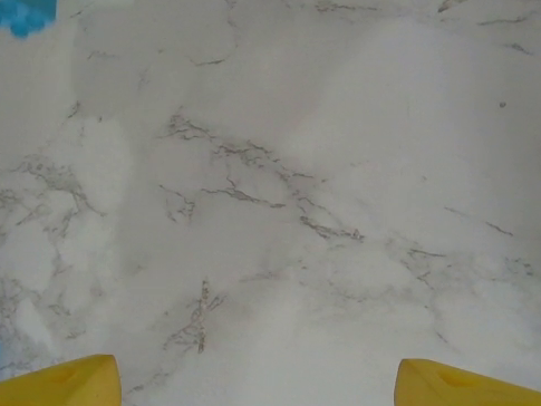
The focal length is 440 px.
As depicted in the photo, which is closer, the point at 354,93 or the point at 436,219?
the point at 436,219

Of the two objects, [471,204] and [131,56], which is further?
[131,56]

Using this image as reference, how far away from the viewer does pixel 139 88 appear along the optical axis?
25.6cm

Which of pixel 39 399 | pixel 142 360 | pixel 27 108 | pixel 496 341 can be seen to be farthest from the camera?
pixel 27 108

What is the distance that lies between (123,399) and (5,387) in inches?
6.56

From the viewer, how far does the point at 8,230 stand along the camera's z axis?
0.29 meters

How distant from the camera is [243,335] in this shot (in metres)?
0.20

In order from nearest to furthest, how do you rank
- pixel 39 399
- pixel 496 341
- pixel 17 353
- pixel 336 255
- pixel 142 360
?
pixel 39 399, pixel 496 341, pixel 336 255, pixel 142 360, pixel 17 353

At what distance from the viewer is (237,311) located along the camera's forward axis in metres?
0.20

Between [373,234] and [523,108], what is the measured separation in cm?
7.3

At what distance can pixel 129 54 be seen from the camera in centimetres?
26.5

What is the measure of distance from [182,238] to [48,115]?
0.14 meters

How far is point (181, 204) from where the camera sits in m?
0.23

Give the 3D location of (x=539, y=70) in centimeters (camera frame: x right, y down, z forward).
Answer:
(10.0, -4.9, 16.7)

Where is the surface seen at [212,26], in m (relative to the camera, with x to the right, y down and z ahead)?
(-0.032, -0.097, 0.241)

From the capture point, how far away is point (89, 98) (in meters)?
0.27

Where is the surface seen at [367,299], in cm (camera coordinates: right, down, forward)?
(3.9, 3.9, 17.8)

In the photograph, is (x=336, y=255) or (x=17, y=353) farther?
(x=17, y=353)

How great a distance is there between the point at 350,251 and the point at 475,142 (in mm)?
65

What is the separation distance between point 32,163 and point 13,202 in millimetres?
30

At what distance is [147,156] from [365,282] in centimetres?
13.8

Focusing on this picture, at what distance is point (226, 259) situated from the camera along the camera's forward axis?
0.21 m

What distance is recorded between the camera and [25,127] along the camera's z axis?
0.979ft
